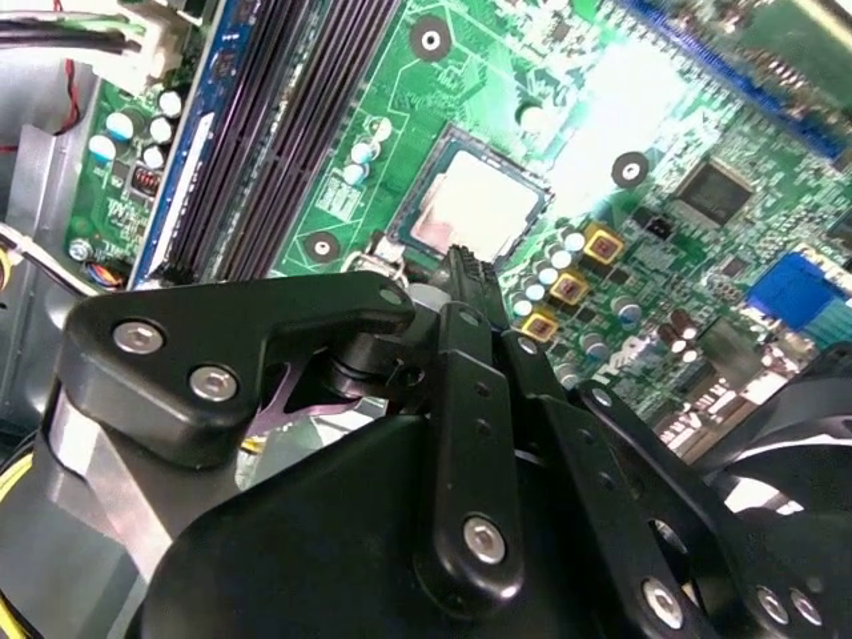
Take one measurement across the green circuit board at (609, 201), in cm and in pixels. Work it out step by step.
Actual size ≈ 15.4 cm
Endpoints: (356, 106), (772, 263)
Size in the image = sqrt((772 - 356)^2 + (263 - 106)^2) = 445 px
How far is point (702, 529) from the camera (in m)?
0.10
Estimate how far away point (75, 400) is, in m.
0.07
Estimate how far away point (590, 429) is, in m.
0.10
